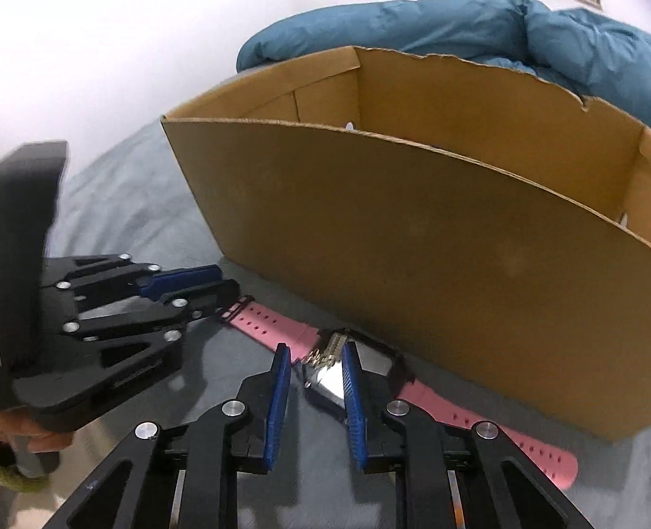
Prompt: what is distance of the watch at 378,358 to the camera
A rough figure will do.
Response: ~128 millimetres

